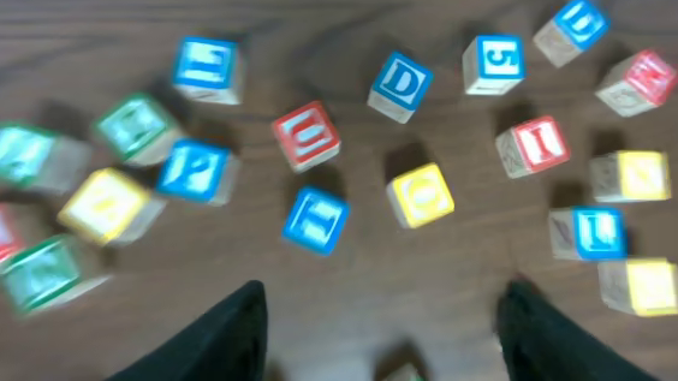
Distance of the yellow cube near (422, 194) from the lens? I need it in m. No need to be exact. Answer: Somewhere near 0.23 metres.
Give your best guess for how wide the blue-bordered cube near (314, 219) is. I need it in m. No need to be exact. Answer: Around 0.03 metres, I'd say.
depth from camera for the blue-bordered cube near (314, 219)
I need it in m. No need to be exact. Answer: The camera is 0.22 metres from the blue-bordered cube near (314, 219).
